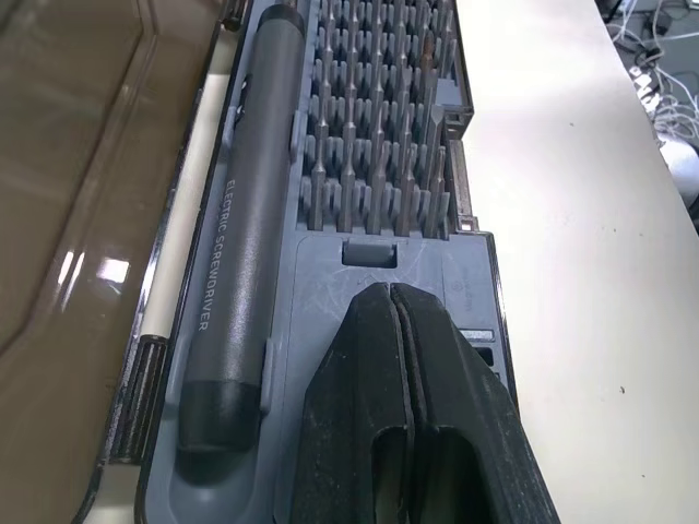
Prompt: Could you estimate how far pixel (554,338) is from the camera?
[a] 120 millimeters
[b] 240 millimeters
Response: a

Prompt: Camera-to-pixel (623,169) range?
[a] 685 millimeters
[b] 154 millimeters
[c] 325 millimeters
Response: b

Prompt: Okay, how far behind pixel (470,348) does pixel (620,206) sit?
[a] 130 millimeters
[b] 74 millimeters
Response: b

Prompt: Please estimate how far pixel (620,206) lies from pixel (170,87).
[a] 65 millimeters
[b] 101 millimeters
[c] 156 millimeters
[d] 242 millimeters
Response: c

